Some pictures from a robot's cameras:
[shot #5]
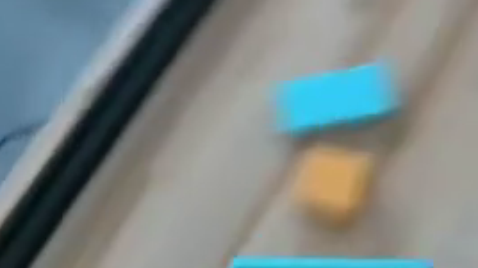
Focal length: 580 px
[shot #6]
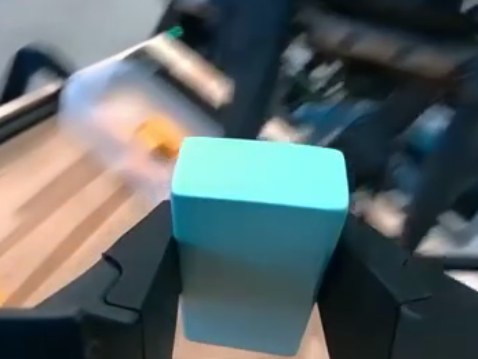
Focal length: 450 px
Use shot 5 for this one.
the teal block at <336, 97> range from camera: 31.7 cm
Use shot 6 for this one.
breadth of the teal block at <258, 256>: 3.0 cm
